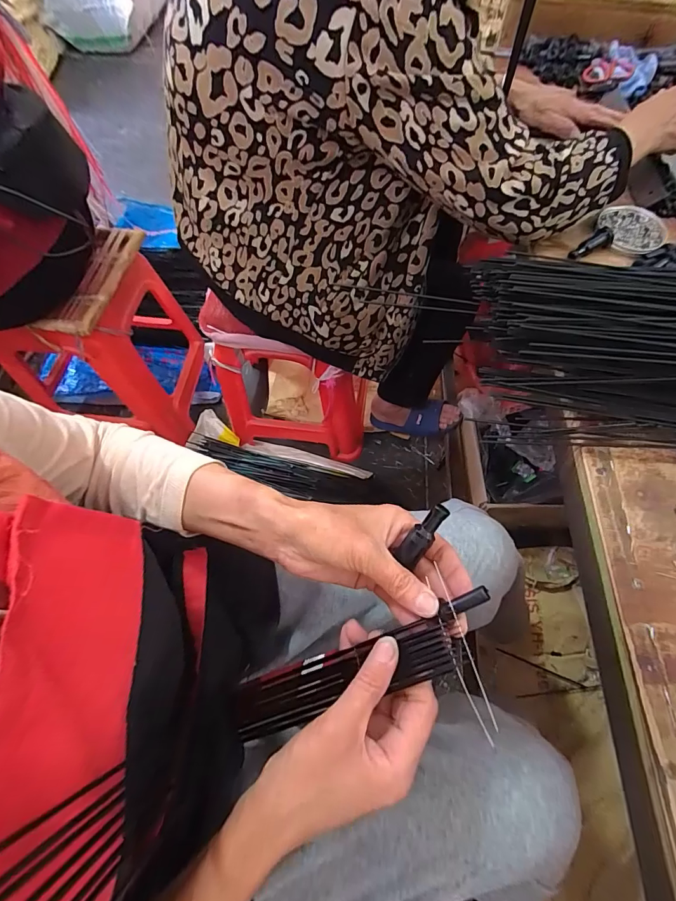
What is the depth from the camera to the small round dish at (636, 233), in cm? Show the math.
Edge pixels: (597, 225), (666, 226)
True span across the line of sight ≈ 9.5 cm
Span in the image = √((666 − 597)² + (226 − 225)²) = 69 px
Focal length ≈ 400 px
Depth = focal length × true span / span in the image = 400 × 9.5 / 69 = 55.1 cm
